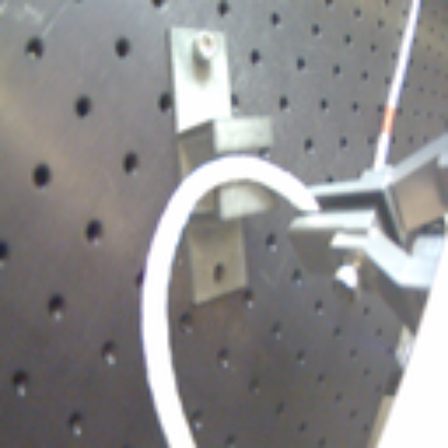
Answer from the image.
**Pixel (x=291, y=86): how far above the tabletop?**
0.000 meters.

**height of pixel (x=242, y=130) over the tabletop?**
0.027 meters.

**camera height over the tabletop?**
0.128 meters.

